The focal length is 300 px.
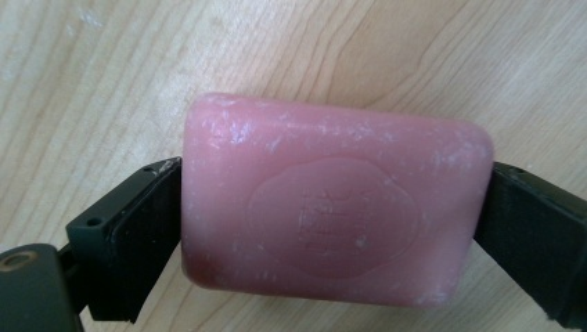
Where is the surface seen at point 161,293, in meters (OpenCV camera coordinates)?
(-0.049, 0.049, 0.113)

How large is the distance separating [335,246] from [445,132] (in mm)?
35

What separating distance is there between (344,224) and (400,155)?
2.0 cm

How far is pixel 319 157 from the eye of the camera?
2.54 inches

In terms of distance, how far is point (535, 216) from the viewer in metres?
0.064

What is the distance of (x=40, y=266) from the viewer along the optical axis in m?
0.055

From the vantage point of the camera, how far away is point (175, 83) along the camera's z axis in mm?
96

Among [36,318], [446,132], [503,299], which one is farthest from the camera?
[503,299]

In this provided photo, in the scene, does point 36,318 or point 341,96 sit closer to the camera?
point 36,318

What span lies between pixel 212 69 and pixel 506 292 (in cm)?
13.3

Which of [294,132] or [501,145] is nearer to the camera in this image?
[294,132]

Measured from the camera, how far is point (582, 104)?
0.316 ft

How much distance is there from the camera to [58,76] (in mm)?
95

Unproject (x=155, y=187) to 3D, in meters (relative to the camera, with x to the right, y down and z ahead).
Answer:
(-0.033, 0.005, 0.072)

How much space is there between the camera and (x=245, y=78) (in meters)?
0.095

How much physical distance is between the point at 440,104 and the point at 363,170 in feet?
0.165

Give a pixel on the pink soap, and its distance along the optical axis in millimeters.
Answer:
(332,208), 67 millimeters

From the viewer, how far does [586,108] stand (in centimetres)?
9.7
